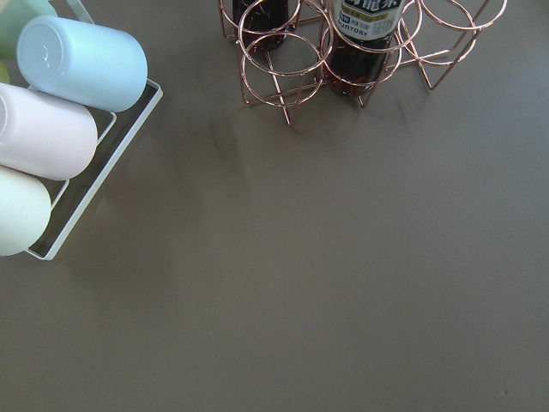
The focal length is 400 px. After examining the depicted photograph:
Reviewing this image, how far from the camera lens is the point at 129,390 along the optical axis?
40.1cm

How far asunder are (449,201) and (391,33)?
0.644 ft

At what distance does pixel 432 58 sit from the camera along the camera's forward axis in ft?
1.621

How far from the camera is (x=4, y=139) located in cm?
29.2

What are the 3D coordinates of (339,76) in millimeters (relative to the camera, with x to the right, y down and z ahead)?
(67, -138, 419)

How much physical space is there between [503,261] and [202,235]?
0.332m

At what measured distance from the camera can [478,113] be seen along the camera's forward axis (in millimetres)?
478

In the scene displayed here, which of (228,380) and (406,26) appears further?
(406,26)

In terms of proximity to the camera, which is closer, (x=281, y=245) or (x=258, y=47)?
(x=281, y=245)

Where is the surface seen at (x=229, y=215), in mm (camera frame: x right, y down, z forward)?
(-50, 8, 443)

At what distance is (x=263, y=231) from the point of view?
1.445ft

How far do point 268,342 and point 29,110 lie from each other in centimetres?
30.1

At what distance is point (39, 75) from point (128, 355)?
0.275 metres

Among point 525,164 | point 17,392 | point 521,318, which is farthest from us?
point 525,164

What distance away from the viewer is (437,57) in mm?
495

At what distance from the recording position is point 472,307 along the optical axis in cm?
42.8

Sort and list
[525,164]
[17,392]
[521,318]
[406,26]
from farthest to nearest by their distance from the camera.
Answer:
[406,26] → [525,164] → [521,318] → [17,392]

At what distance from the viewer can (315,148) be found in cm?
46.4

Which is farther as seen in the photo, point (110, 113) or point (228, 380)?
point (110, 113)

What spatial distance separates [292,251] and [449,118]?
248 millimetres

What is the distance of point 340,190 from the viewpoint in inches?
17.85

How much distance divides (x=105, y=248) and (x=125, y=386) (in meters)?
0.143

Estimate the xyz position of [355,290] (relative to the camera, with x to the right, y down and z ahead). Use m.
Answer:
(0.087, 0.088, 0.429)
